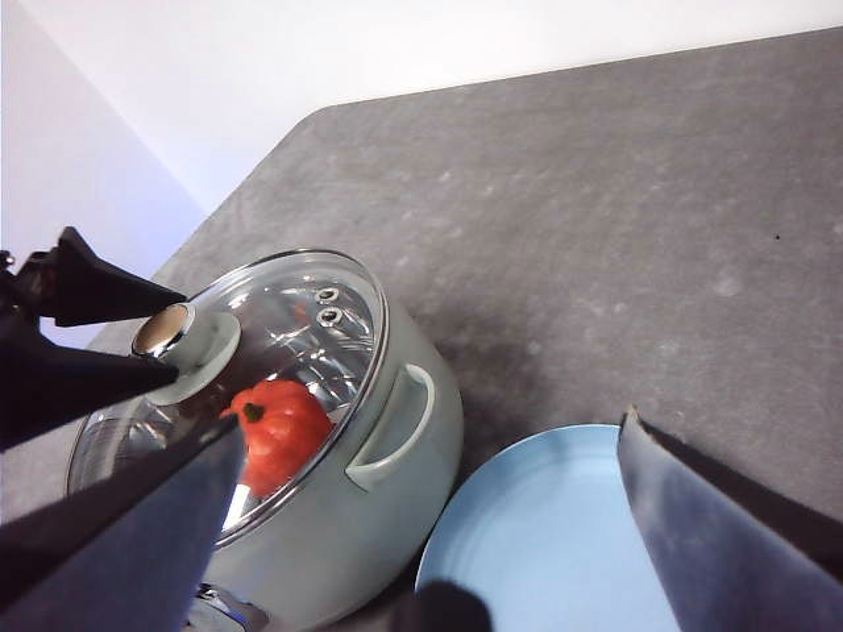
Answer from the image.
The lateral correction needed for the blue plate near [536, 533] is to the right.
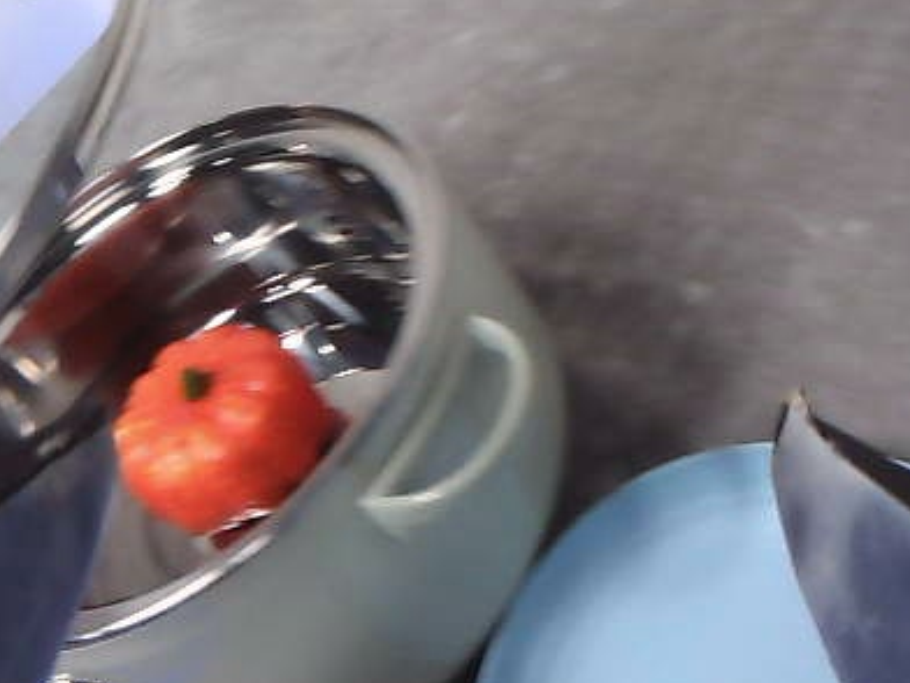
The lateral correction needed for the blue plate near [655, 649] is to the right.
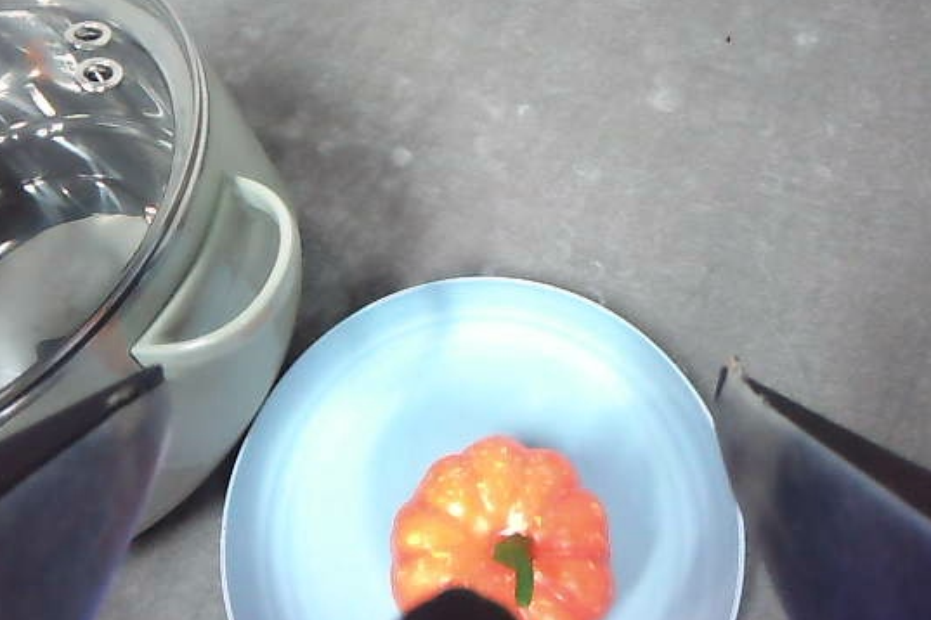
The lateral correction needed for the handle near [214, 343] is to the left.
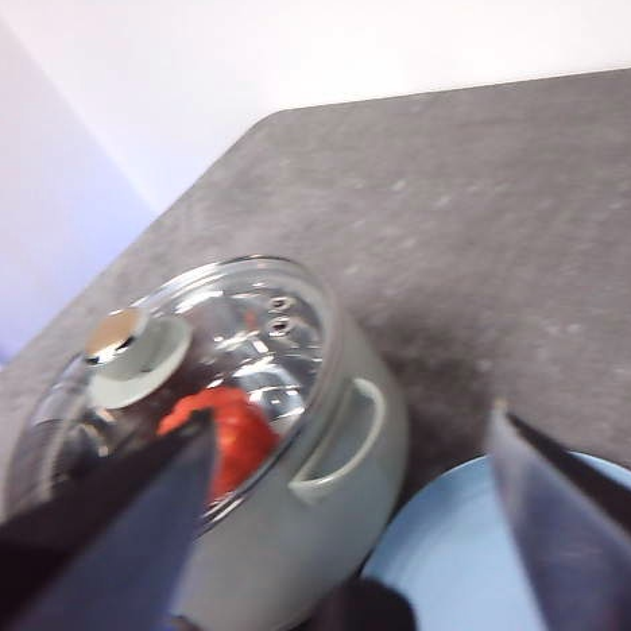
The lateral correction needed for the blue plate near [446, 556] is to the right.
